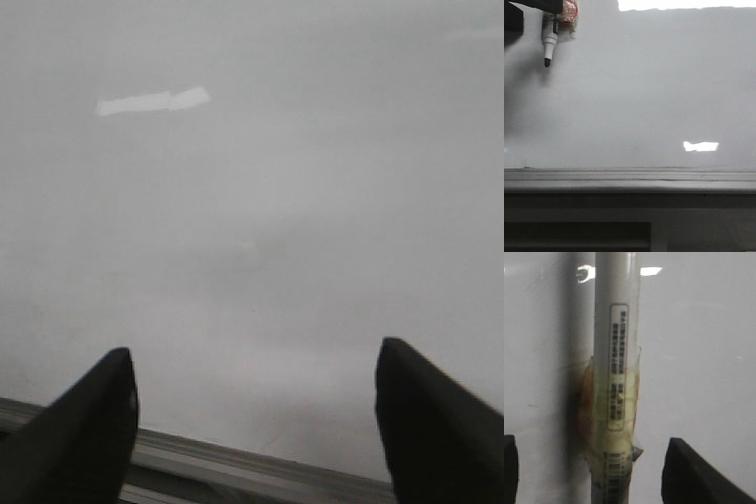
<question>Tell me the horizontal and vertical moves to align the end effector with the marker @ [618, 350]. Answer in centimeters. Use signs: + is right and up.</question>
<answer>(+0.8, +4.0)</answer>
